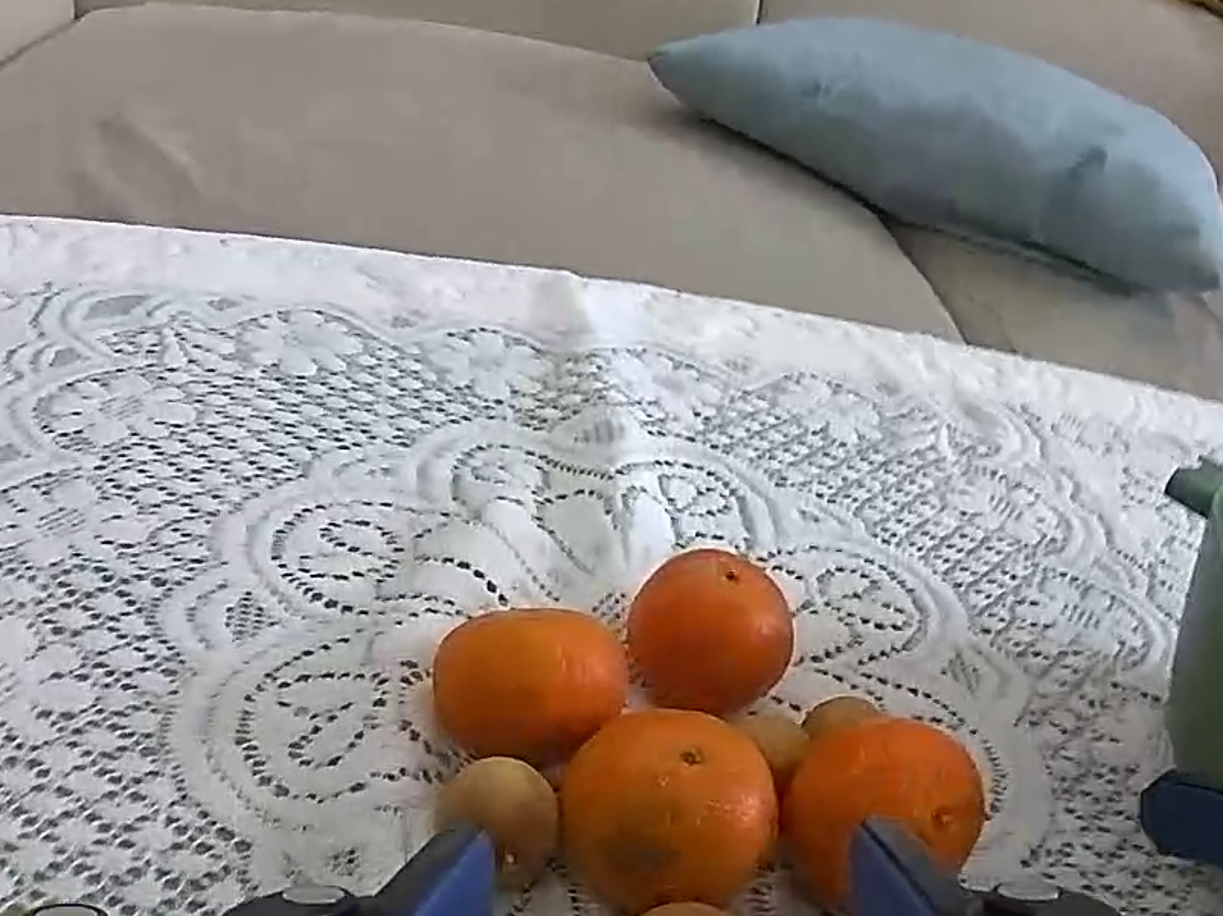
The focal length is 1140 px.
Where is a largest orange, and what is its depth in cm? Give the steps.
Location: (668, 805)
Endpoints: (563, 815), (777, 808)
Span in pixels = sqrt((777 - 563)^2 + (815 - 808)^2) = 214 px
True span ≈ 4.5 cm
Depth = focal length * true span / span in pixels = 1140 * 4.5 / 214 = 24.0 cm
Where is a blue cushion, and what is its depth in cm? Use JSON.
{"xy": [990, 144], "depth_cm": 74.7}
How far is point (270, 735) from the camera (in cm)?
26.0
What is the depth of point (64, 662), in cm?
25.8
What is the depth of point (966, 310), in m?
0.74
